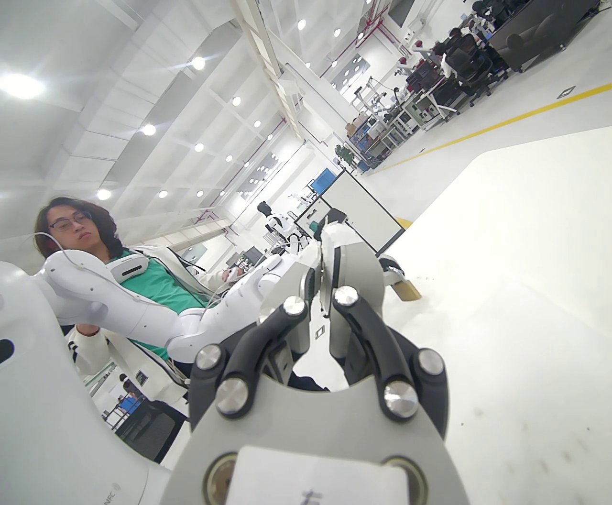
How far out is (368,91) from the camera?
19.702ft

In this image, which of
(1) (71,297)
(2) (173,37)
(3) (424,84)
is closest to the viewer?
(1) (71,297)

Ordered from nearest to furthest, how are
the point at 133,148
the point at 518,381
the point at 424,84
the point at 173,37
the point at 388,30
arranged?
the point at 518,381 → the point at 173,37 → the point at 133,148 → the point at 424,84 → the point at 388,30

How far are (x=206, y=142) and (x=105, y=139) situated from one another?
201.2cm

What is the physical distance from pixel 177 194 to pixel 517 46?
648.6cm

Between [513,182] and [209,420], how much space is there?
1.818 feet

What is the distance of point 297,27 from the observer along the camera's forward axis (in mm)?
4086

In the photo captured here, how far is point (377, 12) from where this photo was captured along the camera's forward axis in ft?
17.70

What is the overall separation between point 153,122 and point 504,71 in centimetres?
569.9

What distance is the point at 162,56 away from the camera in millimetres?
2695

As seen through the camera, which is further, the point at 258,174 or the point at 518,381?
the point at 258,174

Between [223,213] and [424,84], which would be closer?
[424,84]

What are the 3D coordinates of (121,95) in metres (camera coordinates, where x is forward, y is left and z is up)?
(2.669, 2.349, 1.855)

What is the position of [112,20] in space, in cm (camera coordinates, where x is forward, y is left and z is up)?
(201.0, 199.3, 226.7)

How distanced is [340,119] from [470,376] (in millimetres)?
5658

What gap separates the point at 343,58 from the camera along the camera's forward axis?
5976 mm

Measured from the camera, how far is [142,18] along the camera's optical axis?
7.224ft

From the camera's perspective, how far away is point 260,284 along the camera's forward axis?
46.1 cm

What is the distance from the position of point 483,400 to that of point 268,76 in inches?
230.56

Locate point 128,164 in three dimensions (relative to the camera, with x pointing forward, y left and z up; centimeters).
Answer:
(357.8, 292.5, 127.0)

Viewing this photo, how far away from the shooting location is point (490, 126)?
2507 millimetres

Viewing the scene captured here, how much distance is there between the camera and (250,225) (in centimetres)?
608.1
